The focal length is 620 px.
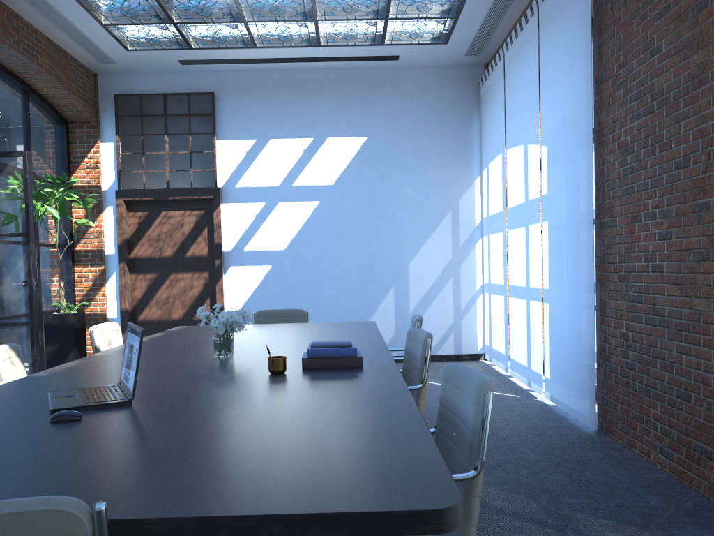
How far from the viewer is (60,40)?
23.3 feet

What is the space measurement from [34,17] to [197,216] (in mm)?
2958

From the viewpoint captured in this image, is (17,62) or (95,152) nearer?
(17,62)

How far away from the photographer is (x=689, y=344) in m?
3.47

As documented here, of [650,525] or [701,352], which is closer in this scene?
[650,525]

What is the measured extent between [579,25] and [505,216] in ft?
8.72

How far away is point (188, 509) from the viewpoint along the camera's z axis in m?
1.26

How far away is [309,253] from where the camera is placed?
8411 mm

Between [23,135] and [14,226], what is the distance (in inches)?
81.1

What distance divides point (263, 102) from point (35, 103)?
9.19 feet

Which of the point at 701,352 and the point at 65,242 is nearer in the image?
the point at 701,352

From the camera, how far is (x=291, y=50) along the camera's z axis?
24.9ft

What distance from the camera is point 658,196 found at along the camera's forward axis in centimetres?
377

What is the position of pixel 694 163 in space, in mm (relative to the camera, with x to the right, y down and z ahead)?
(1840, -704, 3373)

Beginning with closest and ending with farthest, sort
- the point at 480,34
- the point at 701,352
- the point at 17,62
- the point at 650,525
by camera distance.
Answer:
the point at 650,525 → the point at 701,352 → the point at 17,62 → the point at 480,34

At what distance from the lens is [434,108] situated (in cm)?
836

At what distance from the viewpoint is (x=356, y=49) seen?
25.1 feet

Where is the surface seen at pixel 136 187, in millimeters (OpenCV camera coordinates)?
(-2966, -1414, 8304)

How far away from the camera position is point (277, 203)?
838 cm

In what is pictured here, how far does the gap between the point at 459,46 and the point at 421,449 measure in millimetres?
6986

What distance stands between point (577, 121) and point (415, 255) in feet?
12.5

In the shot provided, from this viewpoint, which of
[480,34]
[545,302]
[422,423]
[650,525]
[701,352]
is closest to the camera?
[422,423]

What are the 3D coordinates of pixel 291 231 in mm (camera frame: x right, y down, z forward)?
(-896, -833, 8403)
